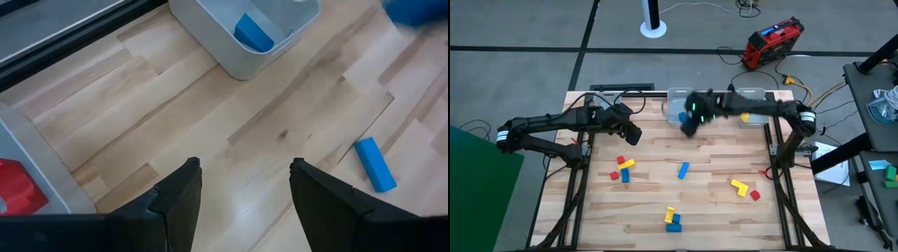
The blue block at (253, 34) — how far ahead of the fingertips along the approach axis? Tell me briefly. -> The blue block at (253, 34): 27.2 cm.
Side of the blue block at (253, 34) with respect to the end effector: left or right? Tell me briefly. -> I'm going with right.
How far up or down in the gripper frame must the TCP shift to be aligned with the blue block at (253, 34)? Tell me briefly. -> Roughly 7.1 cm up.
